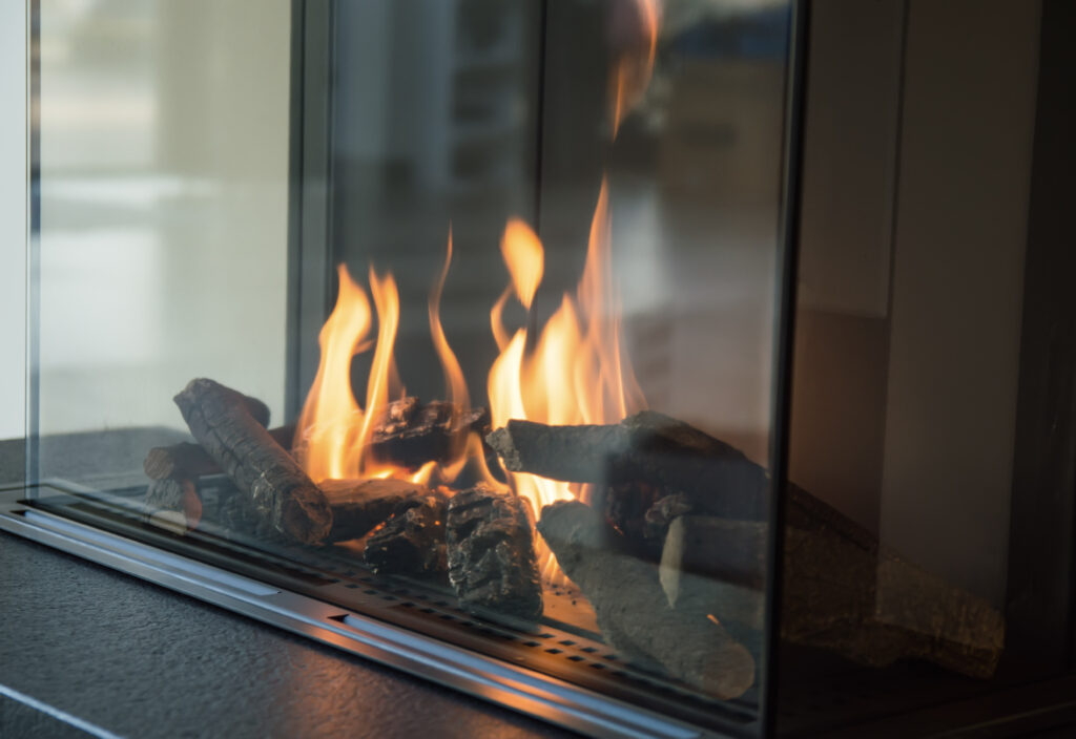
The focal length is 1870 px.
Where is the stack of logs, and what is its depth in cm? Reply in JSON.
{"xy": [611, 547], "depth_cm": 121.6}
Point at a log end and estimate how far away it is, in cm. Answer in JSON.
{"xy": [726, 672], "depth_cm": 113.6}
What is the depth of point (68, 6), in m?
1.637
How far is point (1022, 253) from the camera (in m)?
1.266
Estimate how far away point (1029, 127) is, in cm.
126.3
